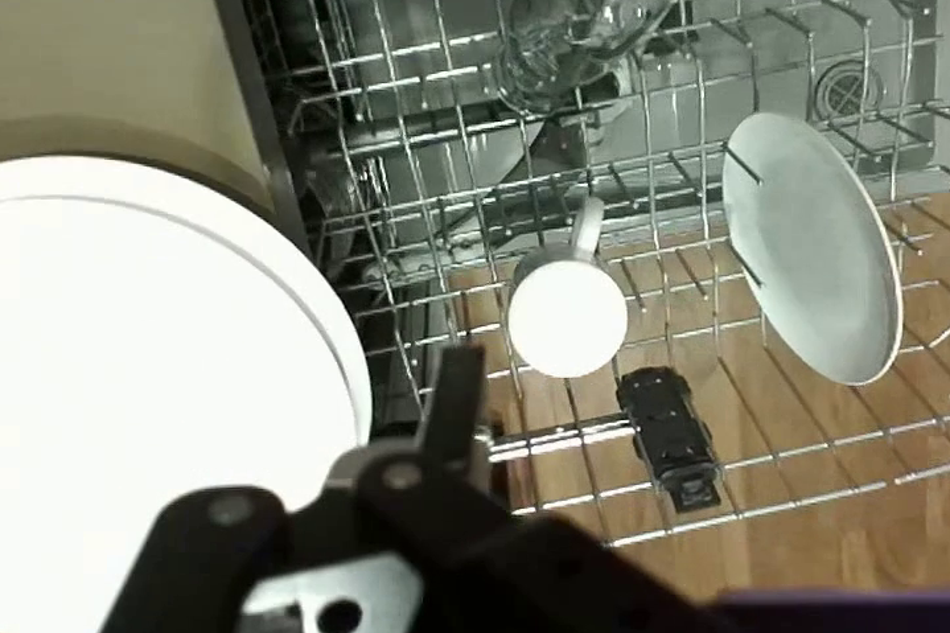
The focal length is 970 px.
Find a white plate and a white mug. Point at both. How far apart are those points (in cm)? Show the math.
White plate: at (813, 247), depth ≈ 66.4 cm
White mug: at (567, 317), depth ≈ 65.8 cm
Offset in the image plane ≈ 17.5 cm
Depth offset = 66.4 - 65.8 = 0.6 cm
Distance = √(offset in the image plane² + depth offset²) = √(17.5² + 0.6²) = 17.5 cm
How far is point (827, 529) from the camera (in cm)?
171.5
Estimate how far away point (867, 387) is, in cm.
158.0
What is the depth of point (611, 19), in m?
0.610
